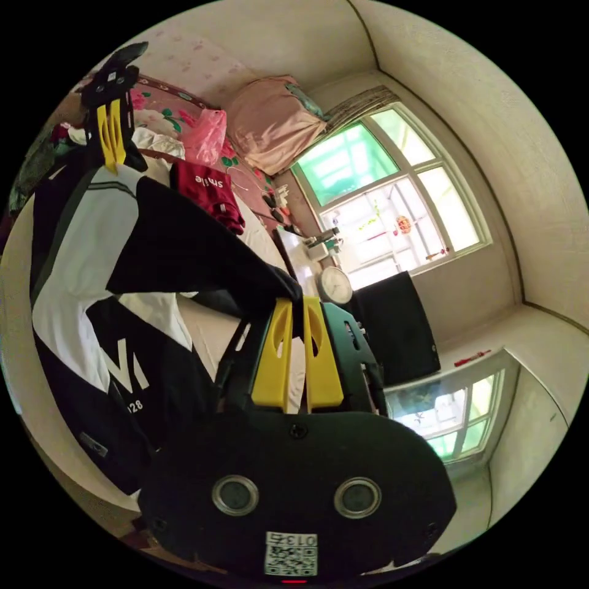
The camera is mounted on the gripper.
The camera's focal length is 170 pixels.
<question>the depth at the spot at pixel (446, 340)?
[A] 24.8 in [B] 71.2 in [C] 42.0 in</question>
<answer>[C] 42.0 in</answer>
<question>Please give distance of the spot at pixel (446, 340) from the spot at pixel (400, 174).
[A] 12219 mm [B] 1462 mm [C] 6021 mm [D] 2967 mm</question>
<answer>[B] 1462 mm</answer>
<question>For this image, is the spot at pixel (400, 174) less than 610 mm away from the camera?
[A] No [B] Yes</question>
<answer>[A] No</answer>
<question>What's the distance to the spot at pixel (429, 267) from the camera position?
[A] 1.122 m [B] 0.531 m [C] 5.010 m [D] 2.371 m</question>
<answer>[A] 1.122 m</answer>
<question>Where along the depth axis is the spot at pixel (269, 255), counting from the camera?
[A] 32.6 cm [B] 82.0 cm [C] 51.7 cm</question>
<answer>[B] 82.0 cm</answer>
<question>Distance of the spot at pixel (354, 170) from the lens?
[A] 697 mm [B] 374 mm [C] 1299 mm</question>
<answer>[C] 1299 mm</answer>
